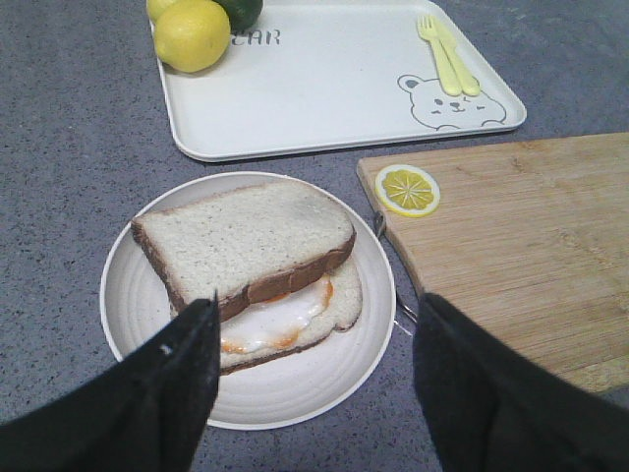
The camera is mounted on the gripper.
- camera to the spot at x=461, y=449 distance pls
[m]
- roughly 0.089 m
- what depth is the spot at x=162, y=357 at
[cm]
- roughly 8.5 cm
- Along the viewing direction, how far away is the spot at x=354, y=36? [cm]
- roughly 59.8 cm
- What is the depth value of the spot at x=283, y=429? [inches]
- roughly 11.8 in
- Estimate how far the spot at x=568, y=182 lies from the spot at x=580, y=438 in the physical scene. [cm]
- roughly 46.0 cm
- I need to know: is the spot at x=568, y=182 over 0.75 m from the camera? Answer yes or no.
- no
